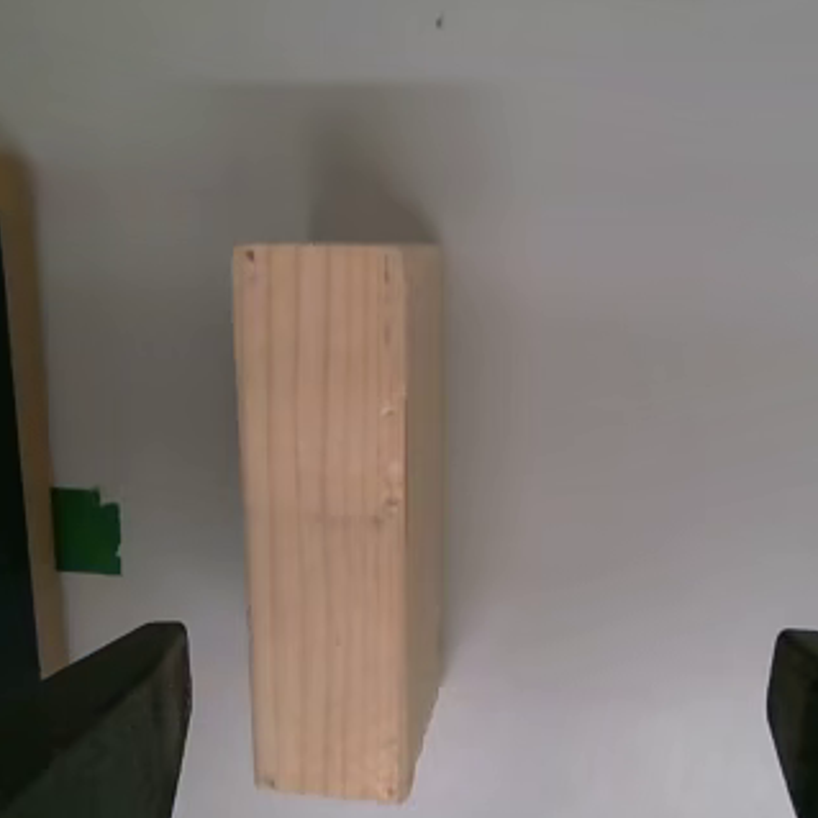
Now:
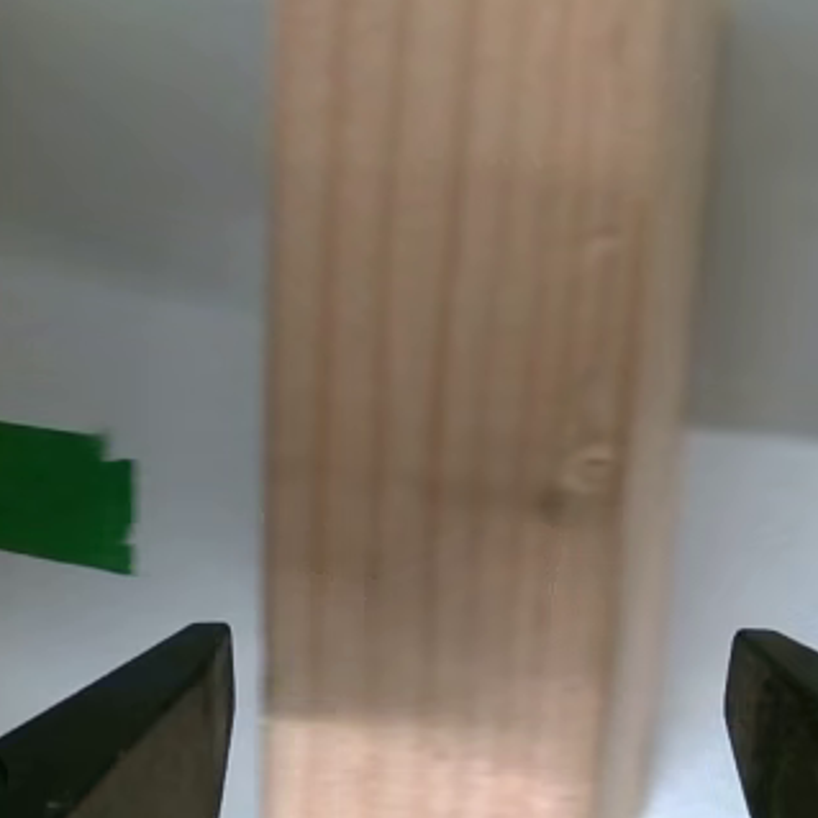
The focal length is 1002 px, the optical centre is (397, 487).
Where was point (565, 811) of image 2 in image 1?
[395, 657]
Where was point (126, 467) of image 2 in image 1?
[116, 509]
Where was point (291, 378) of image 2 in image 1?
[255, 475]
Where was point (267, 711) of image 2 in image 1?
[251, 629]
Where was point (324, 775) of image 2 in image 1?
[282, 658]
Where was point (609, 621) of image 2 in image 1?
[406, 571]
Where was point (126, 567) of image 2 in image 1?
[118, 570]
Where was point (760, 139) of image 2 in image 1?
[471, 311]
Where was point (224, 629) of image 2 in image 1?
on the gripper
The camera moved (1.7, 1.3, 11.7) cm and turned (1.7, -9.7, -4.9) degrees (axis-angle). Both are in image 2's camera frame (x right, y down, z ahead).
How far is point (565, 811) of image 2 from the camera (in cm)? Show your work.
Same point in image 1: (395, 657)
Lens distortion: small
Corrected for the turn = (395, 657) rotated by (-1.7, 9.7, 4.9) degrees = (550, 697)
Parallax in y = 697 - 811 = -114 px
Pixels from centre = 697 - 487 = 210 px
Depth = (focal length * move down - pixels from centre * move ahead) / parallax = (1002 * 1.3 - 210 * 11.7) / (-114) = (1302.6 - 2457) / (-114) = -1154.4 / (-114) = 10.1 cm
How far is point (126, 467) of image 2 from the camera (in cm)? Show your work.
Same point in image 1: (116, 509)
Lens distortion: small
Corrected for the turn = (116, 509) rotated by (-1.7, 9.7, 4.9) degrees = (290, 521)
Parallax in x = 290 - 126 = 164 px
Pixels from centre = 290 - 397 = -107 px
Depth = (focal length * move right - pixels from centre * move ahead) / parallax = (1002 * 1.7 - (-107) * 11.7) / 164 = (1703.4 - (-1251.9)) / 164 = 2955.3 / 164 = 18.0 cm
